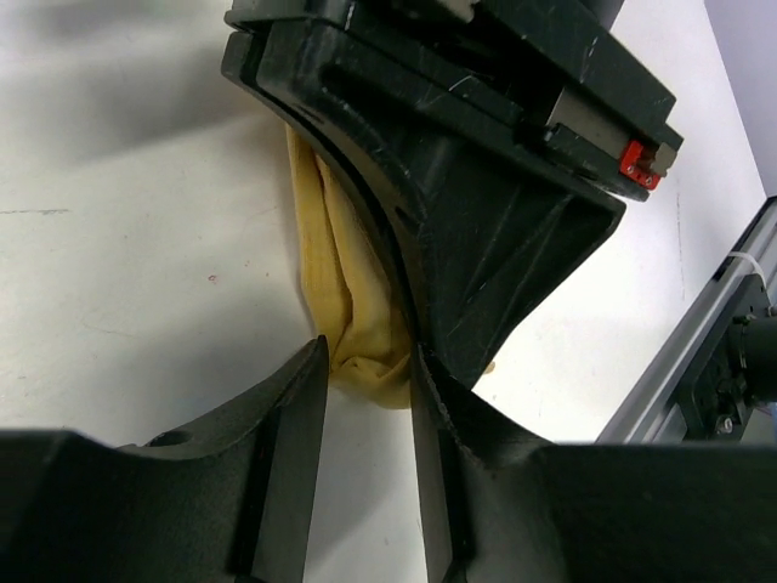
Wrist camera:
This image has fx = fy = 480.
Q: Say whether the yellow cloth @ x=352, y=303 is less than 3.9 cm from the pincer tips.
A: yes
